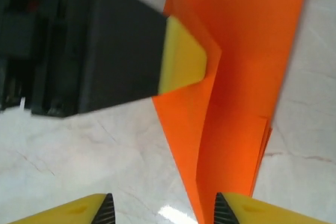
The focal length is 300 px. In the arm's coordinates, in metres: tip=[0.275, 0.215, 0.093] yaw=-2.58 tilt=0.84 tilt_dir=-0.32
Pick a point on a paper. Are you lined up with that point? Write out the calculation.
Paper: pixel (245, 66)
Spot straight below the gripper: (253, 180)
Gap right in the picture ≈ 0.000 m
Gap up in the picture ≈ 0.062 m
Picture right, in the arm's axes = (cos(yaw), sin(yaw)) = (cos(-2.58), sin(-2.58)) = (-0.846, -0.533)
Picture up, in the arm's axes = (-sin(yaw), cos(yaw)) = (0.533, -0.846)
Move = gap right · picture right + gap up · picture up = 0.000 · (-0.846, -0.533) + 0.062 · (0.533, -0.846) = (0.033, -0.052) m
Goal = tip + move = (0.275, 0.215) + (0.033, -0.052) = (0.308, 0.163) m
Length of the move = √(0.033² + (-0.052)²) = 0.062 m
Lined up (within 0.02 m)? 0.062 ≥ 0.02, so no
